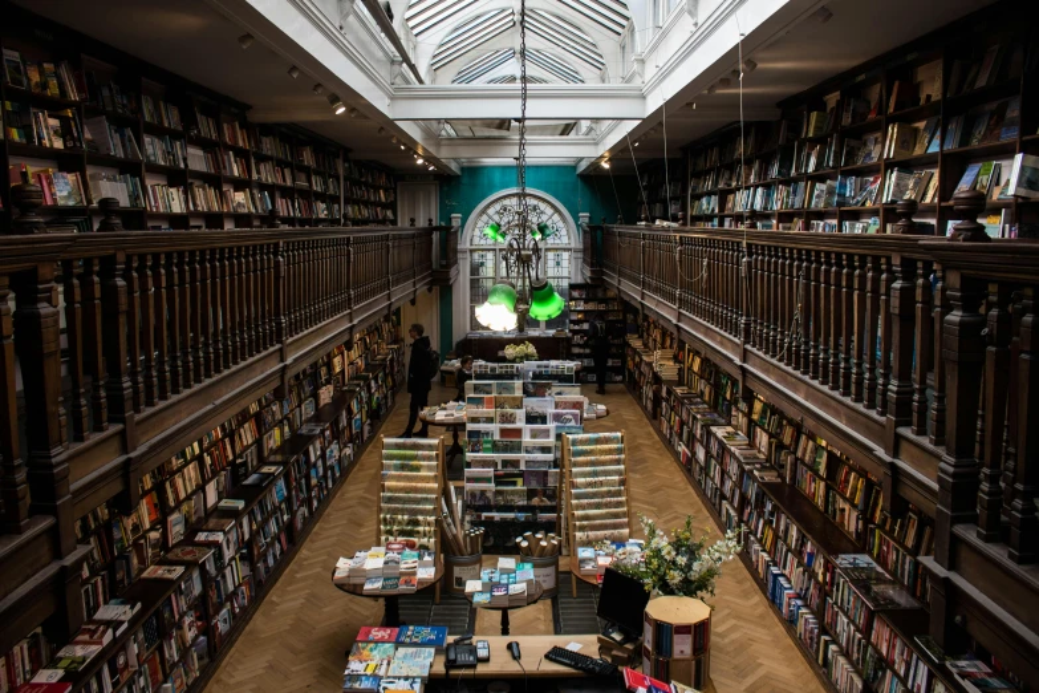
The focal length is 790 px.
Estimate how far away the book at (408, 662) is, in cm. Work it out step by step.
Edges: (391, 661), (432, 662)
Physical span ~ 22.8 cm
Span in the image = sqrt((432 - 391)**2 + (662 - 661)**2) = 41 px
Depth = focal length * physical span / span in the image = 790 * 22.8 / 41 = 439.3 cm
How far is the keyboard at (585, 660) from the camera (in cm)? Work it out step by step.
Edges: (547, 651), (617, 673)
Physical span ~ 41.0 cm
Span in the image = sqrt((617 - 547)**2 + (673 - 651)**2) = 73 px
Depth = focal length * physical span / span in the image = 790 * 41.0 / 73 = 443.7 cm
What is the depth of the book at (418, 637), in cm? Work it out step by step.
Edges: (397, 634), (447, 636)
Physical span ~ 29.5 cm
Span in the image = sqrt((447 - 397)**2 + (636 - 634)**2) = 50 px
Depth = focal length * physical span / span in the image = 790 * 29.5 / 50 = 466.1 cm
